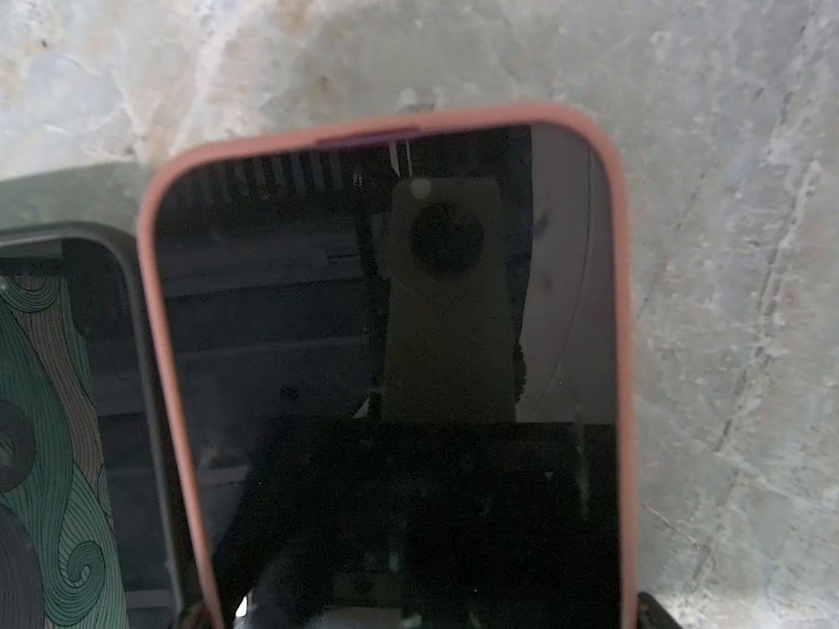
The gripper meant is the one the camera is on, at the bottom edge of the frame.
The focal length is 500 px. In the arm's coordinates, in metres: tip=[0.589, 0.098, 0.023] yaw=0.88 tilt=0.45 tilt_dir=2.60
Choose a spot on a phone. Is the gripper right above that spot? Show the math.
Phone: at (349, 592)
Spot straight below the gripper: (415, 622)
Gap right in the picture: about -0.010 m
Gap up in the picture: about 0.012 m
Picture right, in the arm's axes = (cos(yaw), sin(yaw)) = (cos(0.88), sin(0.88)) = (0.637, 0.771)
Picture up, in the arm's axes = (-sin(yaw), cos(yaw)) = (-0.771, 0.637)
Move = gap right * picture right + gap up * picture up = -0.010 * (0.637, 0.771) + 0.012 * (-0.771, 0.637) = (-0.016, 0.000) m
Target = tip + move = (0.589, 0.098) + (-0.016, 0.000) = (0.573, 0.098) m
Length of the move = sqrt((-0.016)^2 + 0.000^2) = 0.016 m
Lined up (within 0.02 m)? 0.016 < 0.02, so yes
